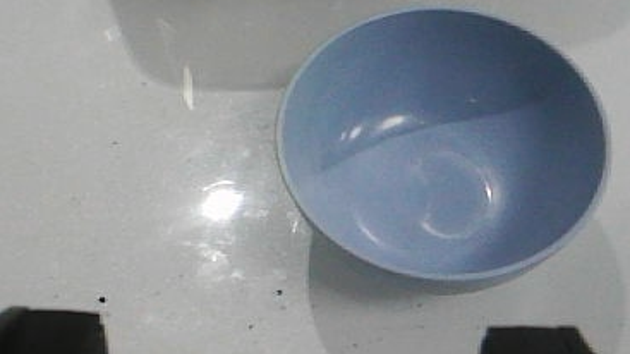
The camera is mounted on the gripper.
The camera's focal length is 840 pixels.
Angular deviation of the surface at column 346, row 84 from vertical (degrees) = 23°
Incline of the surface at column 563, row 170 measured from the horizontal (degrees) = 63°
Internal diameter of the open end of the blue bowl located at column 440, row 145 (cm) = 12.8 cm
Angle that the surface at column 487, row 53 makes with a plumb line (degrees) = 23°
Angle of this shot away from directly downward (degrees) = 32°
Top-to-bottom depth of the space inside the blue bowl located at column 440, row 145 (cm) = 5.4 cm
